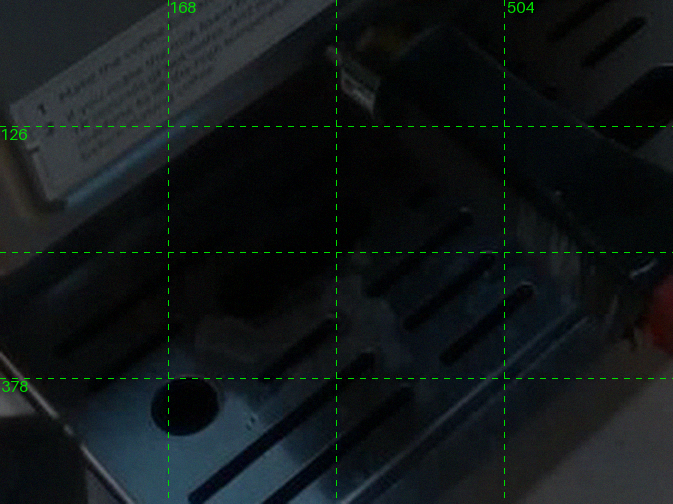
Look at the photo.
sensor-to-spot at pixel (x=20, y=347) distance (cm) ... 43.2
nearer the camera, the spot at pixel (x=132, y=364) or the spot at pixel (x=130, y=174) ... spot at pixel (x=130, y=174)
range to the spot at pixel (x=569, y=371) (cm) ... 42.2
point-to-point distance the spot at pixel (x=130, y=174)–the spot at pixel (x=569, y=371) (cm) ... 20.5
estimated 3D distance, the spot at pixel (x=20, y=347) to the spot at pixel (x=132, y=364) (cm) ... 3.3
